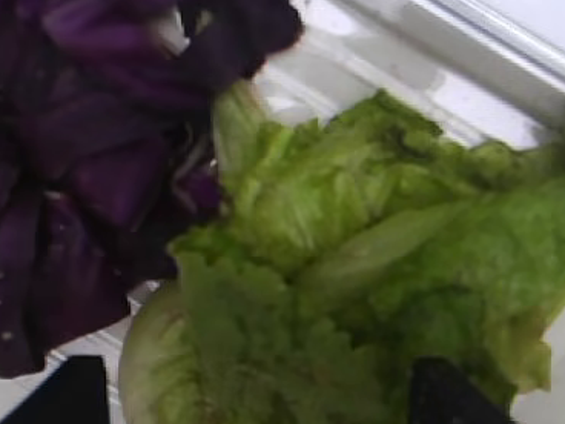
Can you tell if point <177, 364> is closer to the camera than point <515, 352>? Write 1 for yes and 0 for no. 0
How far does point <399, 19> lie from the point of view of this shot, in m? 0.164 m
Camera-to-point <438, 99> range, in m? 0.167 m
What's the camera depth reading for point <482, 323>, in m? 0.146 m
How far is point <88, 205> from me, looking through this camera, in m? 0.162 m
